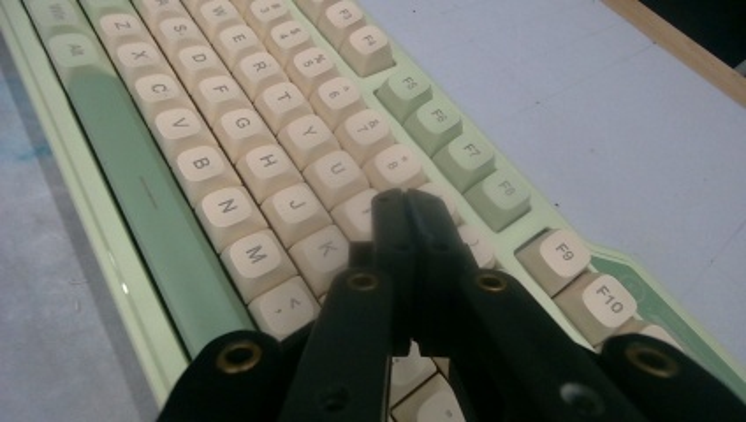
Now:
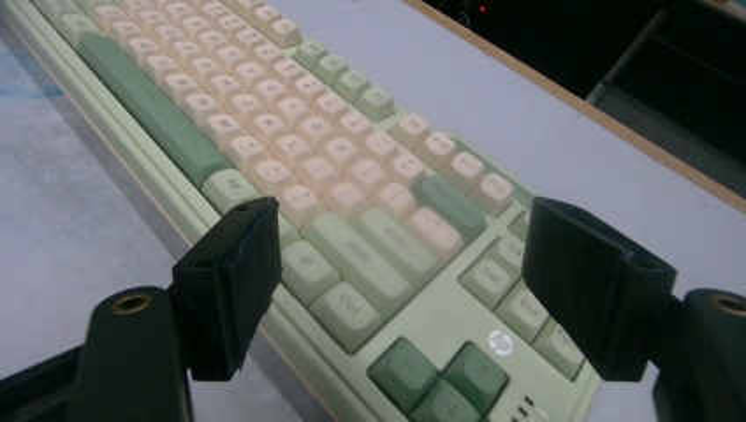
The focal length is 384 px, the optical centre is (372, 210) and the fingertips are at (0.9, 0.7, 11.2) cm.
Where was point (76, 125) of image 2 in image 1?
[65, 212]
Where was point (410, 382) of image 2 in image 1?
out of view
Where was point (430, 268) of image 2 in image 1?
out of view
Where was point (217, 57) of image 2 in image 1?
[262, 104]
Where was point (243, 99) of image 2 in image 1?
[292, 196]
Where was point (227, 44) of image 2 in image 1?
[280, 78]
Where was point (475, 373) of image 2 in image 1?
out of view
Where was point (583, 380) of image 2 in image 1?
out of view
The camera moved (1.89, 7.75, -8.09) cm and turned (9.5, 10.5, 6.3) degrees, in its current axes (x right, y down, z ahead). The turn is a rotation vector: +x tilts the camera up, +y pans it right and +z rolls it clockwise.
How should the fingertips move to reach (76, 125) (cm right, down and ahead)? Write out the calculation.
Same point in image 1: (65, 212)
Lens distortion: small
Corrected for the turn = (65, 212) rotated by (-9.5, -10.5, -6.3) degrees = (-76, 329)
Parallax in y = 329 - 125 = 204 px
Pixels from centre = 329 - 210 = 119 px
Depth = (focal length * move down - pixels from centre * move ahead) / parallax = (384 * 7.75 - 119 * (-8.09)) / 204 = (2976 - (-962.71)) / 204 = 3938.71 / 204 = 19.3 cm
Right of the camera = (x - centre x) * depth / focal length = (76 - 372) * 19.3 / 384 = -14.9 cm
Down from the camera = (y - centre y) * depth / focal length = (125 - 210) * 19.3 / 384 = -4.3 cm
From the fingertips = (right, down, depth) - fingertips = (-14.9, -4.3, 19.3) - (0.9, 0.7, 11.2) = (-15.8, -5.0, 8.1) cm
Is that point where the fingertips would close? no
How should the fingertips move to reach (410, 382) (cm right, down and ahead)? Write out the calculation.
Same point in image 1: out of view, so can't triangulate
Depth by eye ~ 12.5 cm
Right of the camera = (x - centre x) * depth / focal length = (410 - 372) * 12.5 / 384 = 1.2 cm
Down from the camera = (y - centre y) * depth / focal length = (382 - 210) * 12.5 / 384 = 5.6 cm
From the fingertips = (right, down, depth) - fingertips = (1.2, 5.6, 12.5) - (0.9, 0.7, 11.2) = (0.3, 4.9, 1.3) cm
Is that point where the fingertips would close? no
